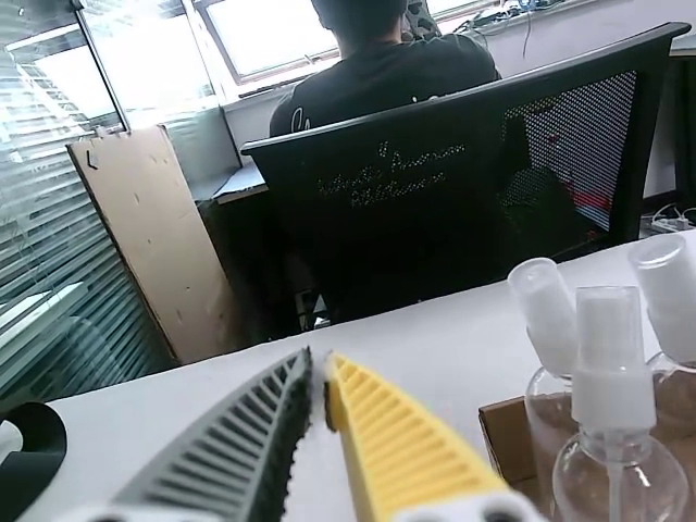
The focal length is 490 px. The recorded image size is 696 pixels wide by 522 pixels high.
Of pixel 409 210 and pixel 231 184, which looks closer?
pixel 409 210

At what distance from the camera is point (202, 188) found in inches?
62.28

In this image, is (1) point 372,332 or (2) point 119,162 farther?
(2) point 119,162

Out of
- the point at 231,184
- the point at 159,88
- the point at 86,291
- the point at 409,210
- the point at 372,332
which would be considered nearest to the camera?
the point at 372,332

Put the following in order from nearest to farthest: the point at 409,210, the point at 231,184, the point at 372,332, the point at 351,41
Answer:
the point at 372,332 < the point at 409,210 < the point at 351,41 < the point at 231,184

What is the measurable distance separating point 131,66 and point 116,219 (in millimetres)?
535

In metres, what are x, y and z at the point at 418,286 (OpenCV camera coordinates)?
(0.097, 0.036, 0.681)

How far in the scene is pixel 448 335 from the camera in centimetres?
43.0

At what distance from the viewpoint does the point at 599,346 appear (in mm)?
158

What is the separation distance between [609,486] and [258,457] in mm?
128

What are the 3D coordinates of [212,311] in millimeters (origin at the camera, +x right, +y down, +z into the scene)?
(-362, 136, 1303)

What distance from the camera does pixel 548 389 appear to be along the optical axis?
19.8 centimetres

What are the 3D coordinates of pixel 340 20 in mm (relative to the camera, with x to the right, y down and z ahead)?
(-13, -411, 843)

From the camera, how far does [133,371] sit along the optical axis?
3.624 feet

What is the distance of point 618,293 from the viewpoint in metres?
0.159

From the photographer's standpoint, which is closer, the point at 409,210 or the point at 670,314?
the point at 670,314

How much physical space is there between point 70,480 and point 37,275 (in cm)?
63.2

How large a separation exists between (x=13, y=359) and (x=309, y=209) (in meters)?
0.591

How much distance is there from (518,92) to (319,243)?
0.991ft

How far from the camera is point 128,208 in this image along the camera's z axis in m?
1.050

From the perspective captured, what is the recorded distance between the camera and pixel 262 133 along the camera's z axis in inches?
76.50

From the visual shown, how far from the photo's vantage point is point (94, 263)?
3.429 ft

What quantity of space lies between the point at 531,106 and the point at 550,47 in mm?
1640
